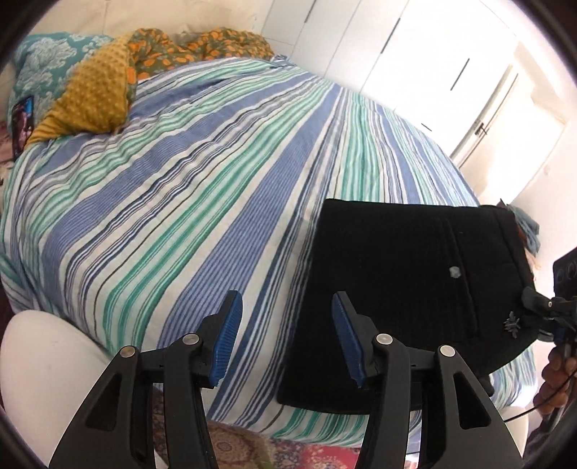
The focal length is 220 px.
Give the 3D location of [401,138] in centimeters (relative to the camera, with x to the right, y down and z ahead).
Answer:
(57.1, -48.9, 90.3)

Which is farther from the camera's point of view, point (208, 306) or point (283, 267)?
point (283, 267)

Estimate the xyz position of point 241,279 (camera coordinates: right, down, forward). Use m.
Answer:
(-0.045, 0.043, 0.226)

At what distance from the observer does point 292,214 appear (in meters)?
0.323

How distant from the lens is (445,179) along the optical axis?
78.4 cm

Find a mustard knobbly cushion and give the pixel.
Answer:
[90, 97]

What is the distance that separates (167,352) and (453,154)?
2941 millimetres

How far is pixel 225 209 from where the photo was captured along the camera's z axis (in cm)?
28.9

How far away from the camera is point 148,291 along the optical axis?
0.574ft

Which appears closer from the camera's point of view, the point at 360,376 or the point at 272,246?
the point at 360,376

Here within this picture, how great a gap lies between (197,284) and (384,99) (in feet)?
7.848

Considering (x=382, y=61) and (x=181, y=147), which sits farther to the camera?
(x=382, y=61)

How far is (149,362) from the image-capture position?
0.063m

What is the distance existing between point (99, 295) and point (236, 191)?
233 mm

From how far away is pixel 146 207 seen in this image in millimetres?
245

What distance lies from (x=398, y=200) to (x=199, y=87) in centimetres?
61.3

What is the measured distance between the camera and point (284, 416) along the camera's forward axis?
6.09 inches

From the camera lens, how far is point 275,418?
0.154 metres

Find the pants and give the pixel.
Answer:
(404, 289)
